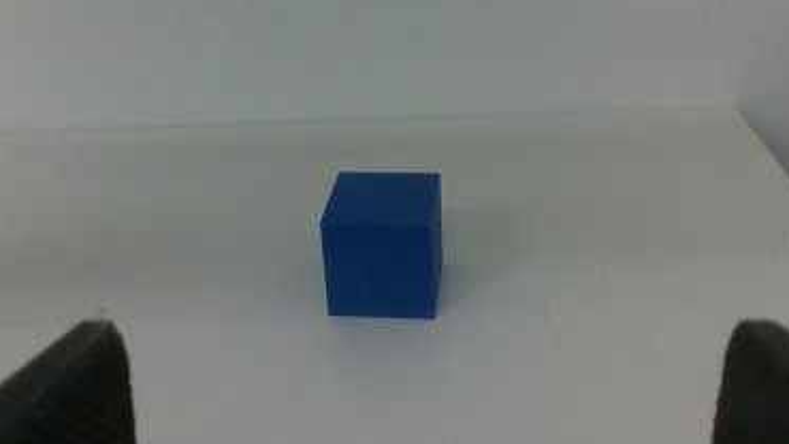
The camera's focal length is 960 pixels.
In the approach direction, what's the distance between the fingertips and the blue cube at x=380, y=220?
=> 28.4 centimetres
